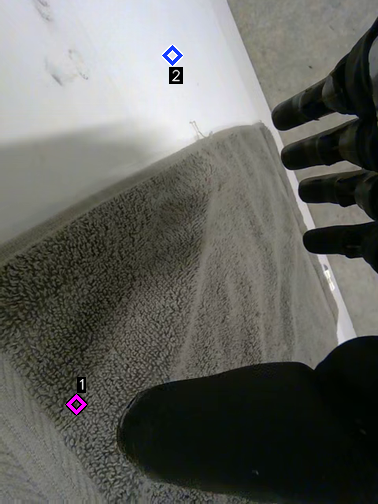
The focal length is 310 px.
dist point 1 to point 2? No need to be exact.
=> 0.31 meters
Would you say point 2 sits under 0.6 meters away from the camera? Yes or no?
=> yes
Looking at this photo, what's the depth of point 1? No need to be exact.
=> 0.13 meters
